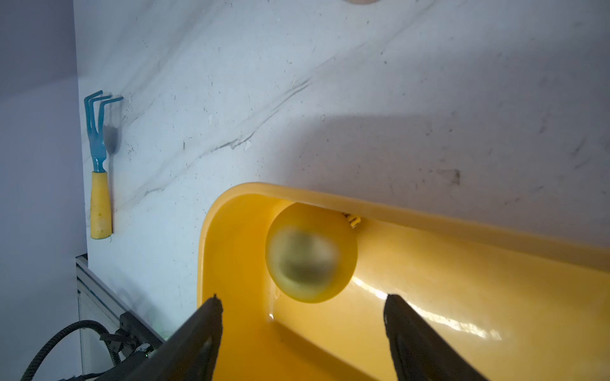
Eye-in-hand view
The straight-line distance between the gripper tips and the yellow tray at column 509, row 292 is 0.111 metres.
